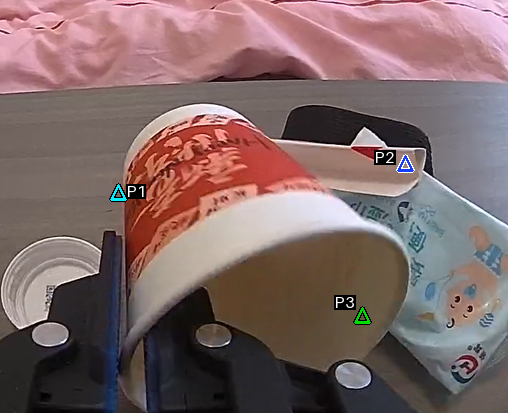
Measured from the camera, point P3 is 12.4 cm away.
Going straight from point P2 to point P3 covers 4.9 cm.
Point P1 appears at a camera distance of 17.8 cm.
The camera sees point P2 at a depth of 13.9 cm.
